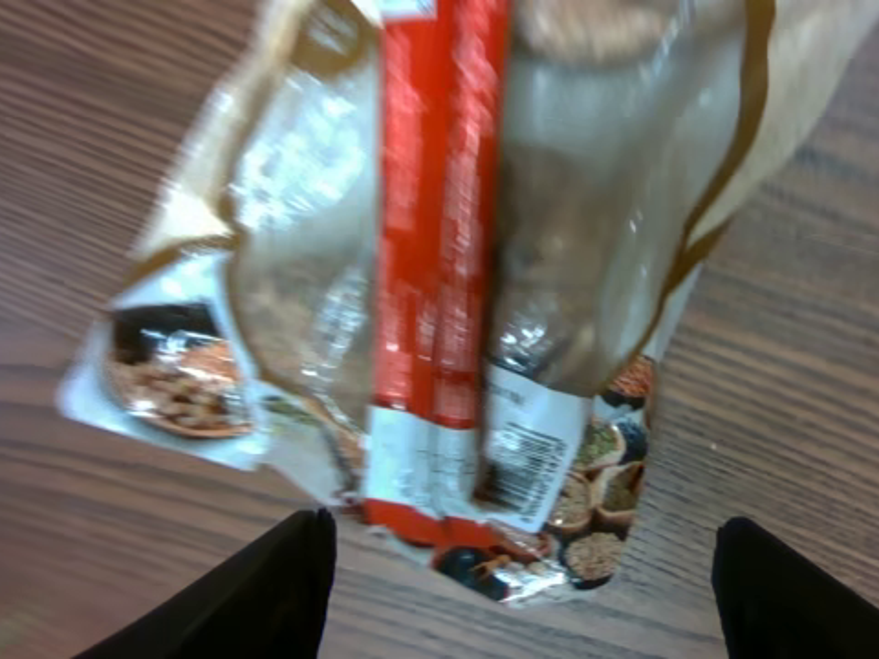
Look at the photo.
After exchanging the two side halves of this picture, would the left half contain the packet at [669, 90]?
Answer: yes
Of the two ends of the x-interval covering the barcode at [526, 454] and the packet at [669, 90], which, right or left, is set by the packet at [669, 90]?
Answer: right
